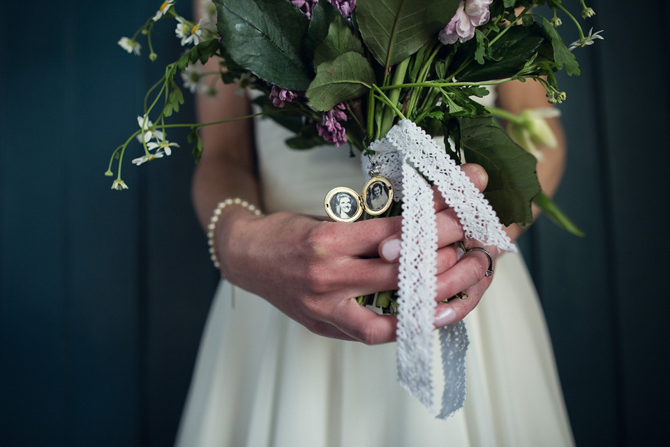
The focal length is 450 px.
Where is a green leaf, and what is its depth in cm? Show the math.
Position in the image: (501, 168)
Edge pixels: (473, 118), (530, 221)
Apparent span = sqrt((530 - 473)^2 + (221 - 118)^2) = 118 px
Real span ≈ 8.7 cm
Depth = focal length * real span / apparent span = 450 * 8.7 / 118 = 33.2 cm
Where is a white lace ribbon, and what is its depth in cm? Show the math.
Position in the image: (421, 255)
Edge pixels: (417, 126), (440, 417)
Apparent span = sqrt((440 - 417)^2 + (417 - 126)^2) = 292 px
Real span ≈ 21.3 cm
Depth = focal length * real span / apparent span = 450 * 21.3 / 292 = 32.8 cm
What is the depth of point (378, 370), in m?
0.475
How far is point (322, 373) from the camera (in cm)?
49.3
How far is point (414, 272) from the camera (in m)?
0.314
